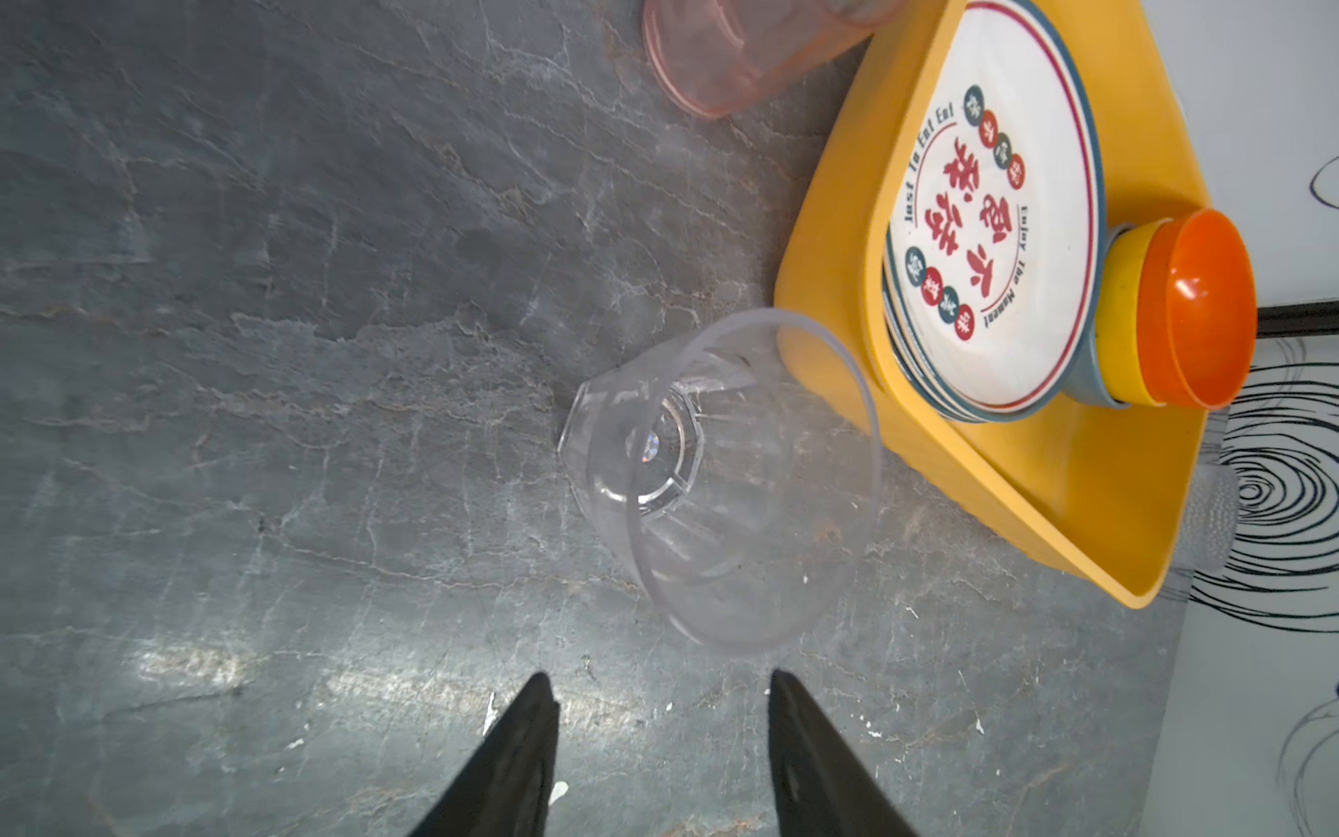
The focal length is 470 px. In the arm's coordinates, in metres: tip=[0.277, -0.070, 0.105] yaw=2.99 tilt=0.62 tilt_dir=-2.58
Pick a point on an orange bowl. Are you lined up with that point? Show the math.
Orange bowl: pixel (1197, 280)
Spot straight below the gripper: (535, 547)
Error right in the image: about 0.407 m
Error up in the image: about 0.122 m
Image right, in the arm's axes = (cos(yaw), sin(yaw)) = (cos(2.99), sin(2.99)) = (-0.989, 0.151)
Image up, in the arm's axes = (-sin(yaw), cos(yaw)) = (-0.151, -0.989)
Move = error right * image right + error up * image up = 0.407 * (-0.989, 0.151) + 0.122 * (-0.151, -0.989) = (-0.421, -0.059) m
Target = tip + move = (0.277, -0.070) + (-0.421, -0.059) = (-0.144, -0.129) m
Length of the move = sqrt((-0.421)^2 + (-0.059)^2) = 0.425 m
Lined up (within 0.02 m)? 0.425 >= 0.02, so no
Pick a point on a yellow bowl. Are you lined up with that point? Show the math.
Yellow bowl: pixel (1118, 303)
Spot straight below the gripper: (535, 547)
Error right in the image: about 0.334 m
Error up in the image: about 0.105 m
Image right, in the arm's axes = (cos(yaw), sin(yaw)) = (cos(2.99), sin(2.99)) = (-0.989, 0.151)
Image up, in the arm's axes = (-sin(yaw), cos(yaw)) = (-0.151, -0.989)
Move = error right * image right + error up * image up = 0.334 * (-0.989, 0.151) + 0.105 * (-0.151, -0.989) = (-0.346, -0.053) m
Target = tip + move = (0.277, -0.070) + (-0.346, -0.053) = (-0.069, -0.123) m
Length of the move = sqrt((-0.346)^2 + (-0.053)^2) = 0.350 m
Lined up (within 0.02 m)? 0.350 >= 0.02, so no
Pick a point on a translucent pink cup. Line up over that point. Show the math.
Translucent pink cup: pixel (727, 50)
Spot straight below the gripper: (535, 547)
Error right in the image: about 0.059 m
Error up in the image: about 0.167 m
Image right, in the arm's axes = (cos(yaw), sin(yaw)) = (cos(2.99), sin(2.99)) = (-0.989, 0.151)
Image up, in the arm's axes = (-sin(yaw), cos(yaw)) = (-0.151, -0.989)
Move = error right * image right + error up * image up = 0.059 * (-0.989, 0.151) + 0.167 * (-0.151, -0.989) = (-0.084, -0.156) m
Target = tip + move = (0.277, -0.070) + (-0.084, -0.156) = (0.193, -0.226) m
Length of the move = sqrt((-0.084)^2 + (-0.156)^2) = 0.177 m
Lined up already (within 0.02 m)? 0.177 >= 0.02, so no
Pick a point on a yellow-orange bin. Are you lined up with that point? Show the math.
Yellow-orange bin: pixel (1076, 478)
Spot straight below the gripper: (535, 547)
Error right in the image: about 0.415 m
Error up in the image: about -0.008 m (measured in the arm's xy plane; from this camera angle, the point appears above the landing spot)
Image right, in the arm's axes = (cos(yaw), sin(yaw)) = (cos(2.99), sin(2.99)) = (-0.989, 0.151)
Image up, in the arm's axes = (-sin(yaw), cos(yaw)) = (-0.151, -0.989)
Move = error right * image right + error up * image up = 0.415 * (-0.989, 0.151) + (-0.008) * (-0.151, -0.989) = (-0.409, 0.071) m
Target = tip + move = (0.277, -0.070) + (-0.409, 0.071) = (-0.132, 0.001) m
Length of the move = sqrt((-0.409)^2 + 0.071^2) = 0.415 m
Lined up (within 0.02 m)? 0.415 >= 0.02, so no
